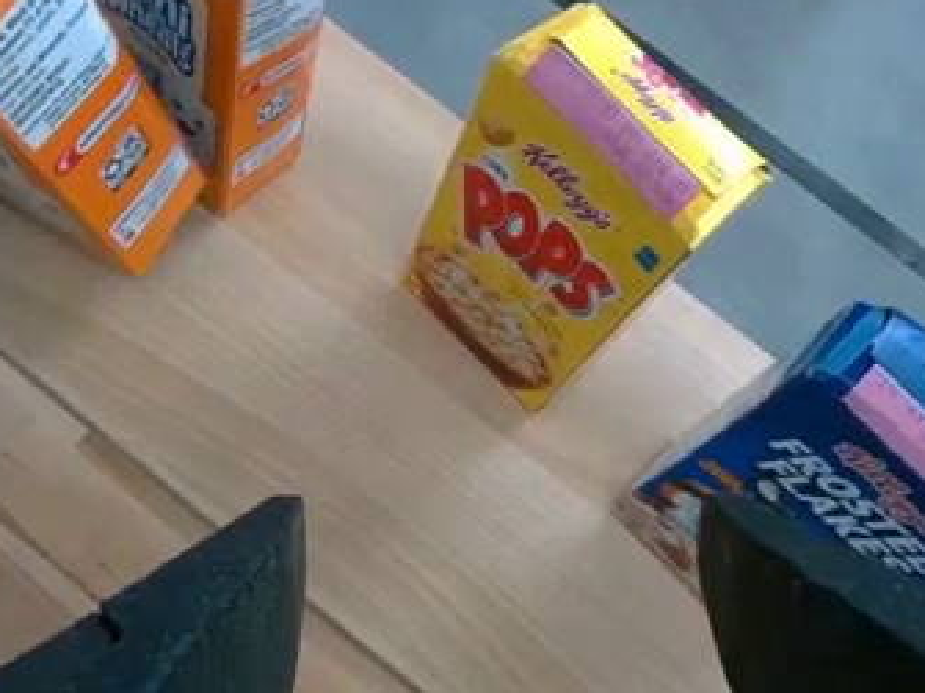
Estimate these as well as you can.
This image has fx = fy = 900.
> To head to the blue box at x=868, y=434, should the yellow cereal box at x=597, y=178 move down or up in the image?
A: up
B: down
B
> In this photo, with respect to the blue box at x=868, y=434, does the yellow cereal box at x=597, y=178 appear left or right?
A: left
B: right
A
